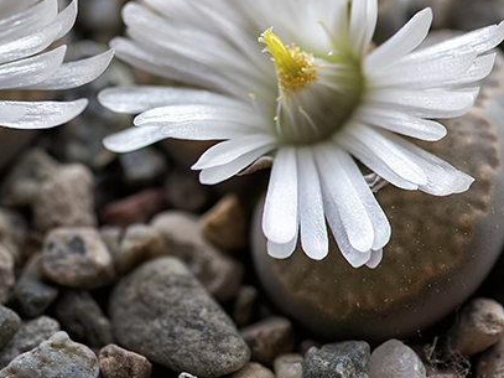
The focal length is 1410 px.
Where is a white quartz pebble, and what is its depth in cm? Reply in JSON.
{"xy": [396, 372], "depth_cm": 10.2}
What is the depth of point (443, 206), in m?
0.105
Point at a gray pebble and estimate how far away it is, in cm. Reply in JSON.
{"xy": [175, 321], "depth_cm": 10.7}
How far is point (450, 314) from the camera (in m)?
0.107
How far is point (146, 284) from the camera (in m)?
0.109
